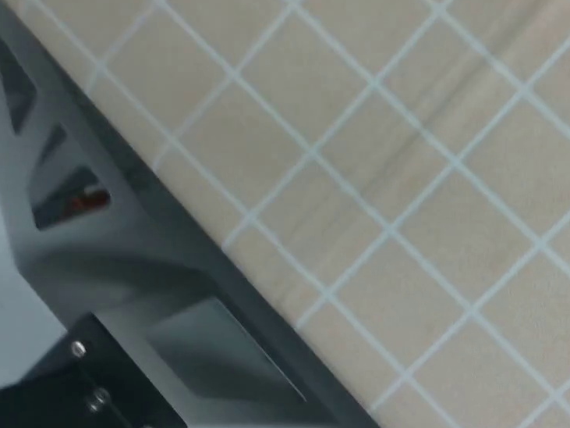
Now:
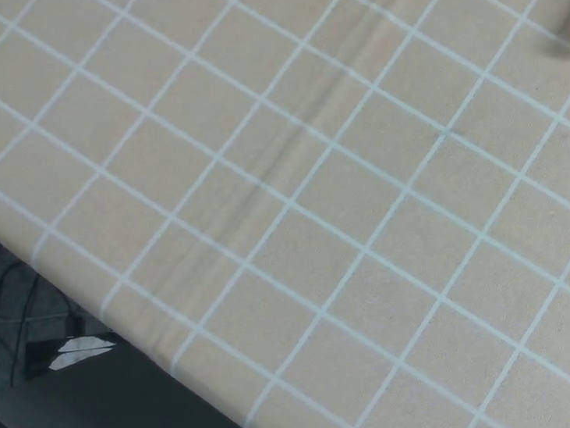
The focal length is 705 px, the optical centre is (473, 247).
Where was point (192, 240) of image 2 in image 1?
[332, 185]
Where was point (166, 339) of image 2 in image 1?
[292, 298]
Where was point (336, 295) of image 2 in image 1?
[494, 296]
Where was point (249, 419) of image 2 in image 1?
[373, 415]
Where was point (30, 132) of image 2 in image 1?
[157, 9]
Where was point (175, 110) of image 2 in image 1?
[328, 1]
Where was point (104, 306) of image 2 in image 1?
[228, 242]
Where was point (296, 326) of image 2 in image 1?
[440, 322]
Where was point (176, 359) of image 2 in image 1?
[301, 323]
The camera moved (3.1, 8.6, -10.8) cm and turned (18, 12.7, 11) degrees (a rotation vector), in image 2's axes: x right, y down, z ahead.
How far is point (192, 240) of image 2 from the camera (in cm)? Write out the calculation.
Match in image 1: (332, 185)
Lens distortion: small
With the camera's turn undone = (332, 185) rotated by (-18, -12.7, -11) degrees = (164, 461)
Parallax in y = 461 - 240 = 221 px
Pixels from centre = 461 - 247 = 214 px
Depth = (focal length · move down - pixels from centre · move ahead) / parallax = (705 · 8.6 - 214 · (-10.8)) / 221 = (6063 - (-2311.2)) / 221 = 8374.2 / 221 = 37.9 cm
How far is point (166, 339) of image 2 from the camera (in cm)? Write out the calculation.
Match in image 1: (292, 298)
Lens distortion: small
With the camera's turn undone = (292, 298) rotated by (-18, -12.7, -11) degrees = (126, 608)
Parallax in y = 608 - 339 = 269 px
Pixels from centre = 608 - 247 = 361 px
Depth = (focal length · move down - pixels from centre · move ahead) / parallax = (705 · 8.6 - 361 · (-10.8)) / 269 = (6063 - (-3898.8)) / 269 = 9961.8 / 269 = 37.0 cm
